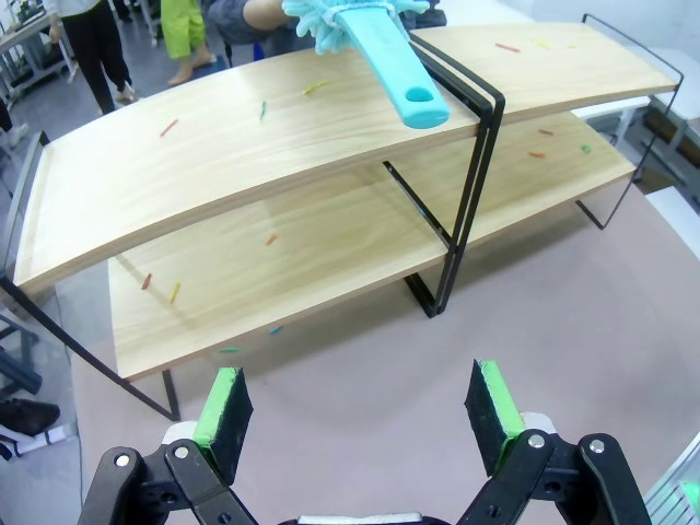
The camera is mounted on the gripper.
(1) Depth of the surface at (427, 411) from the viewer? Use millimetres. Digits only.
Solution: 502
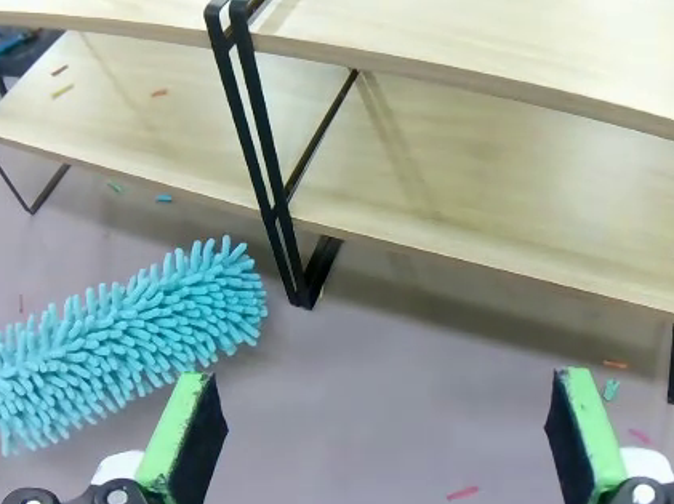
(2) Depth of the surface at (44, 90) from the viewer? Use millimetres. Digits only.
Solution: 606
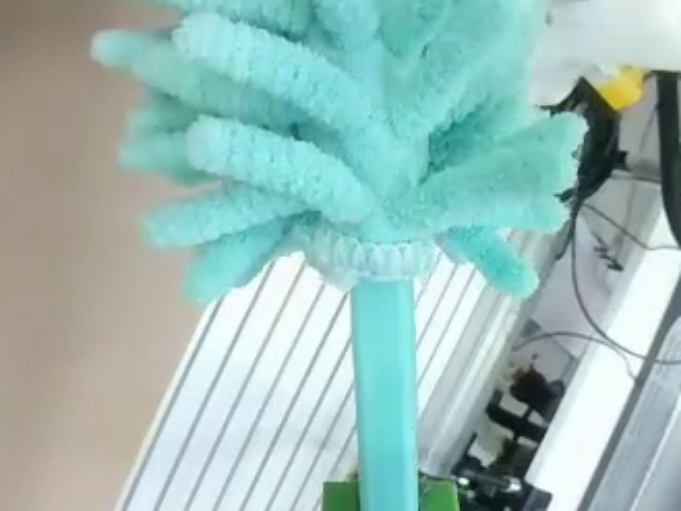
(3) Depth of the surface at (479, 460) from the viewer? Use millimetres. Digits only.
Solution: 815
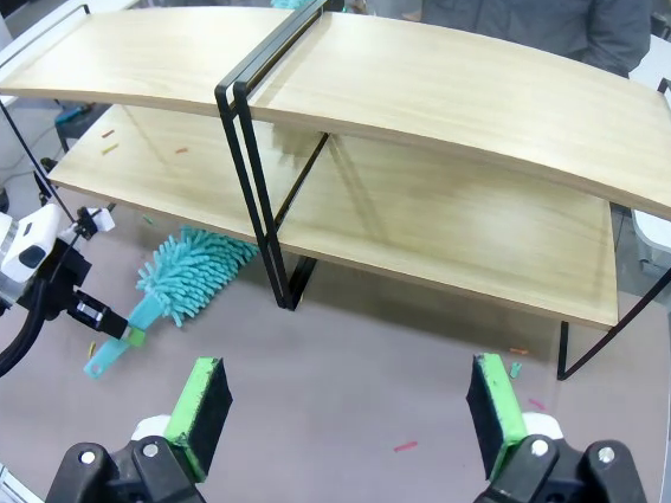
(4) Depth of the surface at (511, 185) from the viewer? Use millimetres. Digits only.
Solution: 510
